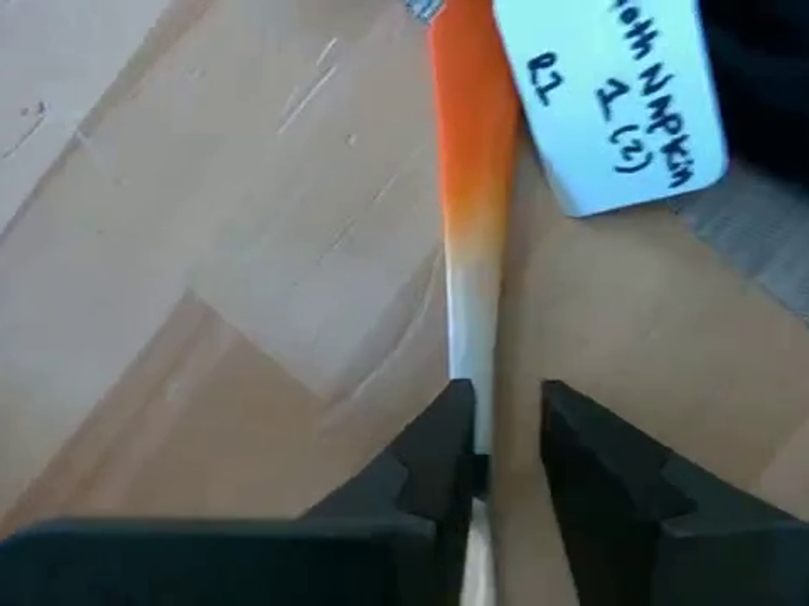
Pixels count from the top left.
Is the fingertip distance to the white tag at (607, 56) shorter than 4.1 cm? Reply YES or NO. NO.
